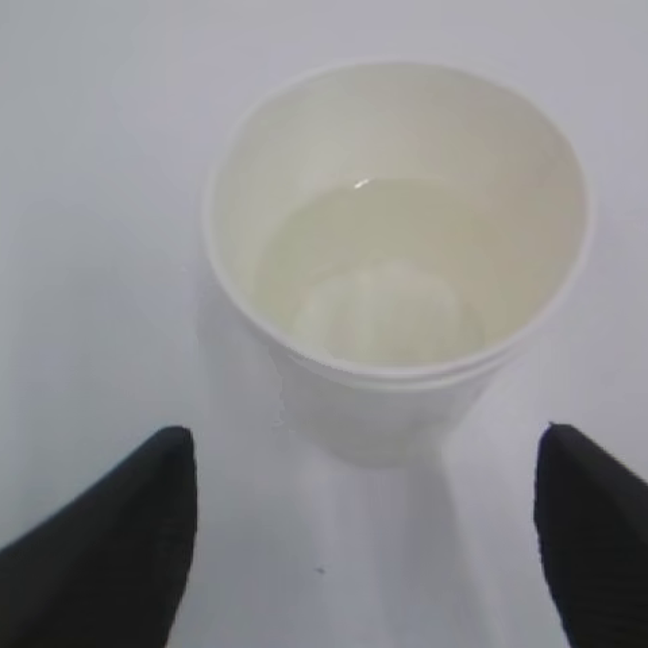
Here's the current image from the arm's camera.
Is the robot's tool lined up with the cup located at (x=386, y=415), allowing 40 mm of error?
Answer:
Yes.
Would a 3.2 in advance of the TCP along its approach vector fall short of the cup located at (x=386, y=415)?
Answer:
No.
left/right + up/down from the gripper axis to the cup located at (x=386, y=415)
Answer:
Right by 6 mm; down by 26 mm.
